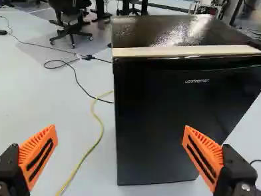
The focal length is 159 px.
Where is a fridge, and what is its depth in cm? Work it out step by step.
Pixel: (174, 120)
Opposite edges: (113, 101), (258, 96)
Apparent size = √((258 - 113)² + (101 - 96)²) = 145 px
True size ≈ 45.2 cm
Distance = focal length × true size / apparent size = 159 × 45.2 / 145 = 49.6 cm
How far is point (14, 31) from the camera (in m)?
2.855
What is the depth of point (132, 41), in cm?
48.4
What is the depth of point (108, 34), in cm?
262.4
